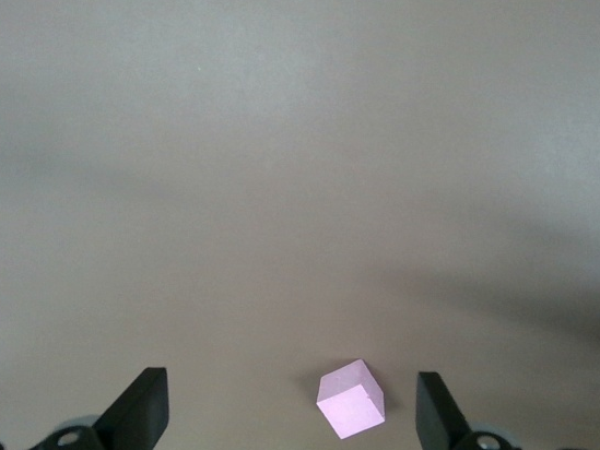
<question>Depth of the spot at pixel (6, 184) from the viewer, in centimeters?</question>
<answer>58 centimeters</answer>
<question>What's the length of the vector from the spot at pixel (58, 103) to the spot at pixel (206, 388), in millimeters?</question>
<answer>426 millimeters</answer>
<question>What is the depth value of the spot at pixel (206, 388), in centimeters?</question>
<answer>61 centimeters</answer>
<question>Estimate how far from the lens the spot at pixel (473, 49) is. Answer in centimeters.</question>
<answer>45 centimeters</answer>
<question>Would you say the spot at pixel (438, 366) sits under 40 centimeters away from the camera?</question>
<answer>No</answer>
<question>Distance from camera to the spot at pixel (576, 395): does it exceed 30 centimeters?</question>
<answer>Yes</answer>
